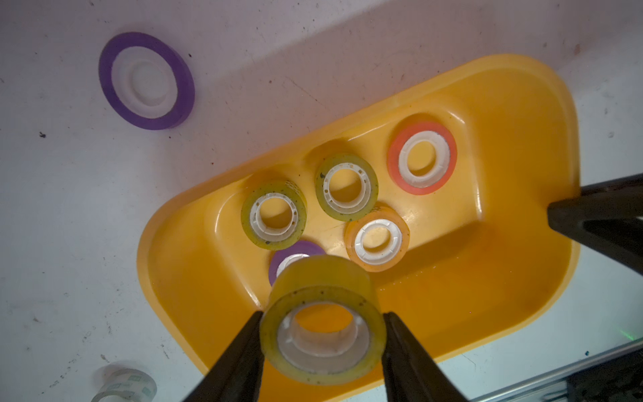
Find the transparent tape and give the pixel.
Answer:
(321, 278)

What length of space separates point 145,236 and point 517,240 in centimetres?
24.6

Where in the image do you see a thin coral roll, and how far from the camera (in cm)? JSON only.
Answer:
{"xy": [393, 160], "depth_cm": 17.0}

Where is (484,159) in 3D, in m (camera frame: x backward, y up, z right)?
(-0.175, 0.029, 0.128)

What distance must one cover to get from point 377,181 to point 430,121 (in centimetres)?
5.5

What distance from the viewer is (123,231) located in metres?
0.179

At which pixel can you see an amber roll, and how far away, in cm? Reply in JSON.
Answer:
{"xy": [382, 213], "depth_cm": 17.9}

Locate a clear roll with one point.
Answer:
(122, 384)

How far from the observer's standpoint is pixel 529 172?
0.145 metres

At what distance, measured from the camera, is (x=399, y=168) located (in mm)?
170

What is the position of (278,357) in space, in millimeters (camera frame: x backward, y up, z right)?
(-88, -58, -17)

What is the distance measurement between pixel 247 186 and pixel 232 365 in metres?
0.126

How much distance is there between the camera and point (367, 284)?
3.41 inches

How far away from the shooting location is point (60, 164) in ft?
0.528

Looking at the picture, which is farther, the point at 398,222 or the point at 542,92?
the point at 398,222

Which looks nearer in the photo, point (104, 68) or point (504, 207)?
point (104, 68)

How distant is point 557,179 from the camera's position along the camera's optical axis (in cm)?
13.2

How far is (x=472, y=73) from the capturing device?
0.346ft

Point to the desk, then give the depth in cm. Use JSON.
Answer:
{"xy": [69, 209], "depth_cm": 17.1}

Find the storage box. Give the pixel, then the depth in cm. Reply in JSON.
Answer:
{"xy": [452, 278], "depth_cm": 18.9}

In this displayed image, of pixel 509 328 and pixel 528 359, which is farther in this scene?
pixel 528 359

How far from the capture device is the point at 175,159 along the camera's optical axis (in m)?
0.166

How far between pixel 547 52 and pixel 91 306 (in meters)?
0.410
